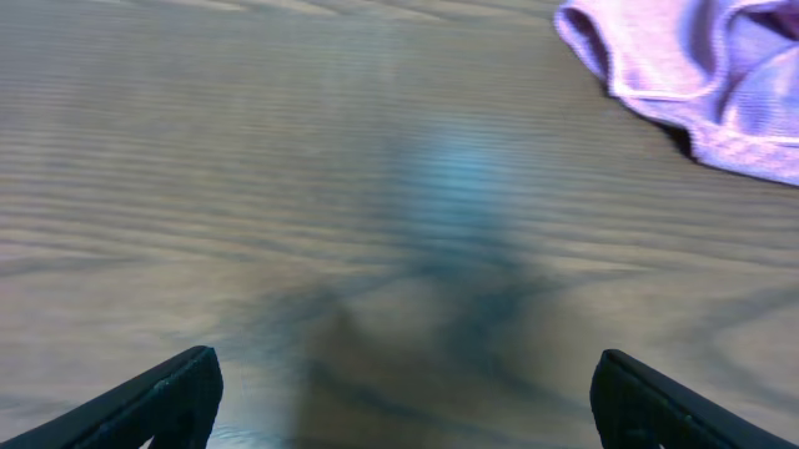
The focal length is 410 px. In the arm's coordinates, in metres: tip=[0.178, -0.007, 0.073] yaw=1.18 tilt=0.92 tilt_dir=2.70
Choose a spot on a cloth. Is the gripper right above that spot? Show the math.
Cloth: at (694, 57)
Where the gripper would land: (386, 393)
Gap right in the picture ~ 0.194 m
Gap up in the picture ~ 0.201 m
Picture right, in the arm's axes = (cos(yaw), sin(yaw)) = (cos(1.18), sin(1.18)) = (0.381, 0.925)
Picture up, in the arm's axes = (-sin(yaw), cos(yaw)) = (-0.925, 0.381)
Move = gap right * picture right + gap up * picture up = 0.194 * (0.381, 0.925) + 0.201 * (-0.925, 0.381) = (-0.112, 0.256) m
New position = tip + move = (0.178, -0.007) + (-0.112, 0.256) = (0.066, 0.249) m
Distance to move = sqrt((-0.112)**2 + 0.256**2) = 0.279 m
Lined up (within 0.02 m)? 0.279 >= 0.02, so no
